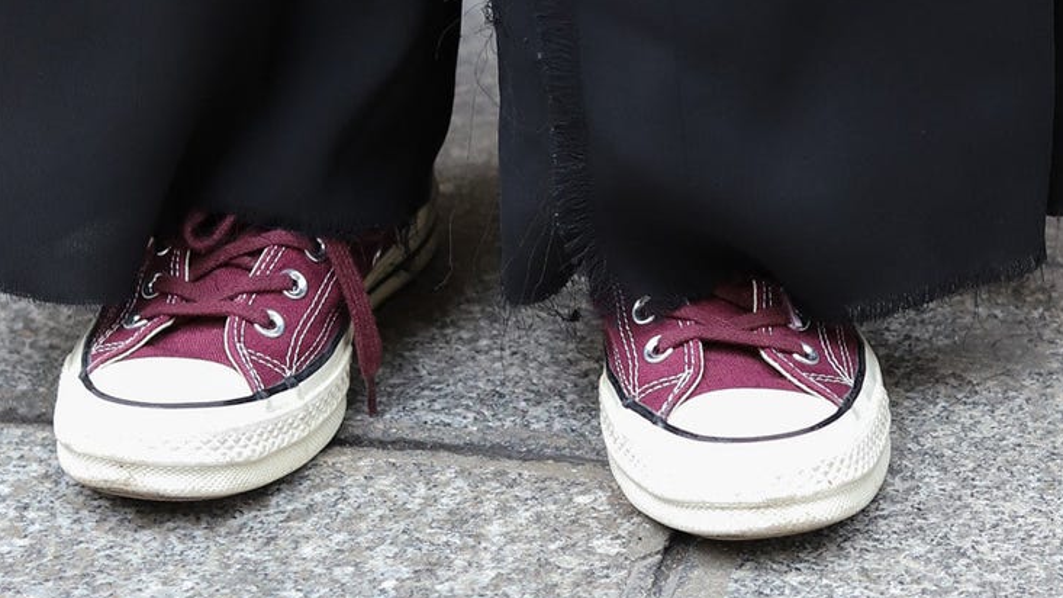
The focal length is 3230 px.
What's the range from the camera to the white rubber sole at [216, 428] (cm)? 113.4 cm
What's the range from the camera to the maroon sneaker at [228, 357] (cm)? 115.9 cm
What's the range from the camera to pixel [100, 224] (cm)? 114.6 cm
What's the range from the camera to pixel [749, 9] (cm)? 109.0 cm
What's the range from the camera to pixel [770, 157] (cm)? 110.7 cm
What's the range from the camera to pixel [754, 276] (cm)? 115.9 cm
